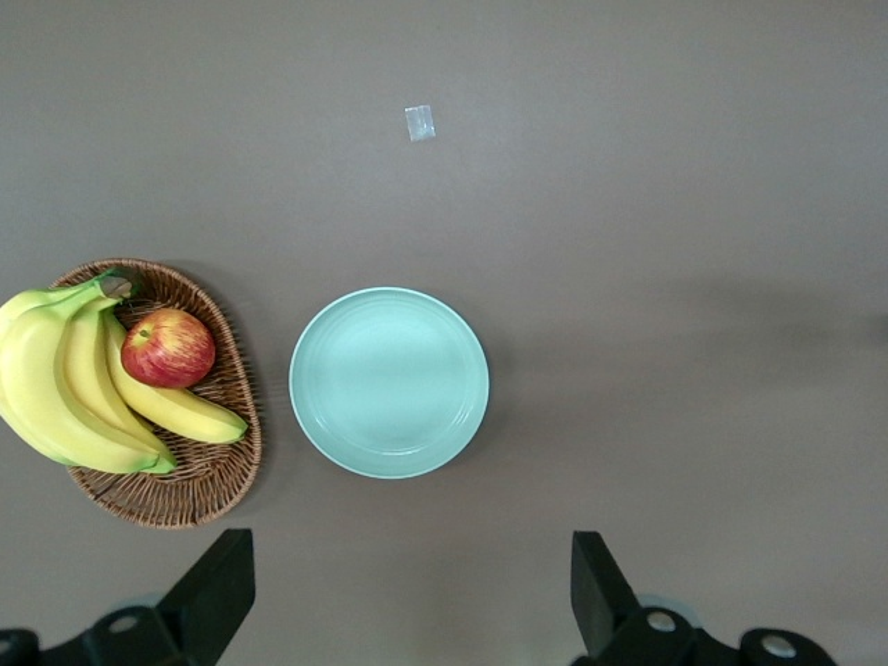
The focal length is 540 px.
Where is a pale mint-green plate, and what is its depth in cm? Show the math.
Location: (389, 383)
Edges: (289, 383), (490, 383)
Size in pixels = 490 - 289 = 201 px
Physical size ≈ 19.9 cm
Distance = focal length * physical size / size in pixels = 540 * 19.9 / 201 = 53.5 cm
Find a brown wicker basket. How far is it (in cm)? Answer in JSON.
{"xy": [210, 487], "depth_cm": 56.5}
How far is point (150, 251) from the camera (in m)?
0.53
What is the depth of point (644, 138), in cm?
51.1
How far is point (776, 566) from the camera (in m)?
0.60
